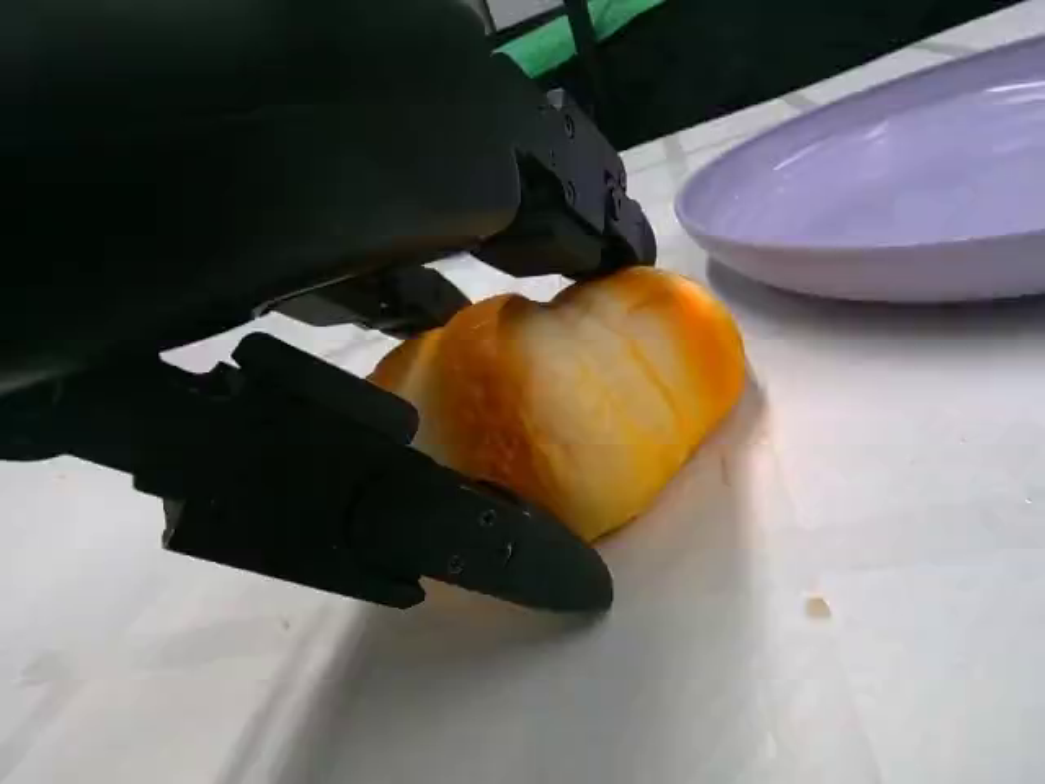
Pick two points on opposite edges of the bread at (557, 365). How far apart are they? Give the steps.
Real span ≈ 5.5 cm
Opposite edges: (482, 302), (678, 467)
Span in pixels = sqrt((678 - 482)^2 + (467 - 302)^2) = 256 px
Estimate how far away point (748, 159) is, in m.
0.27
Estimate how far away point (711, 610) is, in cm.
11.4
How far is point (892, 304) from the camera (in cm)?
17.5
